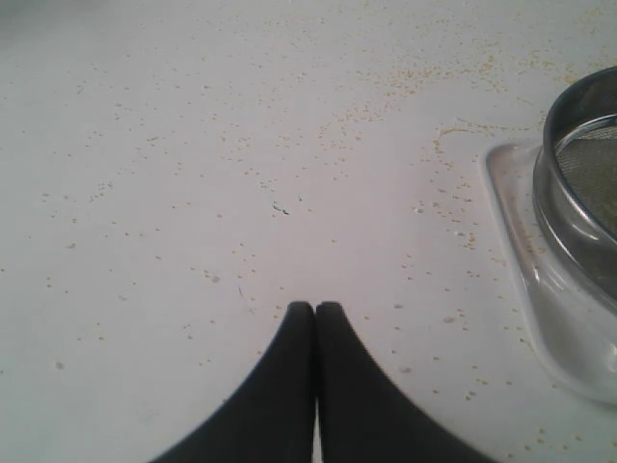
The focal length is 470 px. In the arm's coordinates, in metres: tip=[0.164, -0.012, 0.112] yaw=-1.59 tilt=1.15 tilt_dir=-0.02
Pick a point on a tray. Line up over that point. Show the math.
Tray: pixel (549, 318)
Going straight down, the gripper lands: below the picture
Offset right in the picture ≈ 0.128 m
Offset up in the picture ≈ 0.078 m
Picture right, in the arm's axes = (cos(yaw), sin(yaw)) = (cos(-1.59), sin(-1.59)) = (-0.019, -1.000)
Picture up, in the arm's axes = (-sin(yaw), cos(yaw)) = (1.000, -0.019)
Move = offset right × picture right + offset up × picture up = 0.128 × (-0.019, -1.000) + 0.078 × (1.000, -0.019) = (0.076, -0.129) m
New position = tip + move = (0.164, -0.012) + (0.076, -0.129) = (0.240, -0.141) m
Distance to move = √(0.076² + (-0.129)²) = 0.150 m
Lined up already (within 0.02 m)? 0.150 ≥ 0.02, so no
